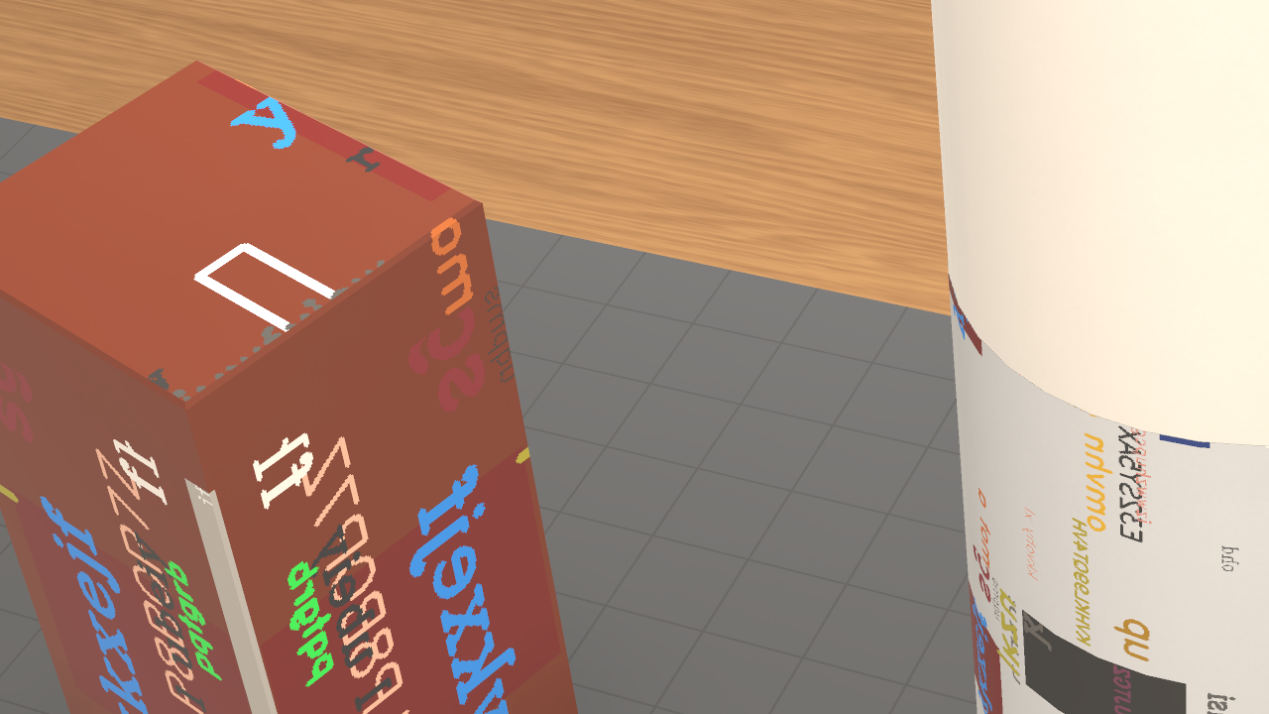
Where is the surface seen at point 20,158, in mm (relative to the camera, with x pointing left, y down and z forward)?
(155, -50, 760)

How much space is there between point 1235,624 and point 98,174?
21.2 cm

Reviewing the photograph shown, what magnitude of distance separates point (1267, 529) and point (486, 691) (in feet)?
0.616

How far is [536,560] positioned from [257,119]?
9.5 cm

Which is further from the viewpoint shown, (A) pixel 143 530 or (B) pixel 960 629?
(B) pixel 960 629

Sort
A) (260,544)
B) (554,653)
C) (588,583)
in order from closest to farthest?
1. (260,544)
2. (554,653)
3. (588,583)

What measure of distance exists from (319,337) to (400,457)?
3.5 cm

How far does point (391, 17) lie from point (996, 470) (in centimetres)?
158.9

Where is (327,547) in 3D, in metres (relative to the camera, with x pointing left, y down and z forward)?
(0.051, 0.032, 0.503)

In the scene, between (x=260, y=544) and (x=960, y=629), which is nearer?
(x=260, y=544)

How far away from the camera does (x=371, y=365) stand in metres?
0.493

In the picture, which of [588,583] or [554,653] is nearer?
[554,653]

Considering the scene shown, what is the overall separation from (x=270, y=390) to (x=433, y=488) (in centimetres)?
4.9

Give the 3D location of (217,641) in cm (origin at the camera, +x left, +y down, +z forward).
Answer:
(7.0, 4.8, 50.8)

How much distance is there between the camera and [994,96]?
386 millimetres

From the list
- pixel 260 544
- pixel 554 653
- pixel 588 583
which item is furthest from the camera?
pixel 588 583

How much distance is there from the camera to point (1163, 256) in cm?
38.1

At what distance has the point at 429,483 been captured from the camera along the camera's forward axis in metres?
0.516

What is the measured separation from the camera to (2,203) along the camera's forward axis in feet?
1.683

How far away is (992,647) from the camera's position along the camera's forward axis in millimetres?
461

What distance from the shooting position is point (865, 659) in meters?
0.590

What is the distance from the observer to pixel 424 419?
1.668ft

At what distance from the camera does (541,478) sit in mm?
643
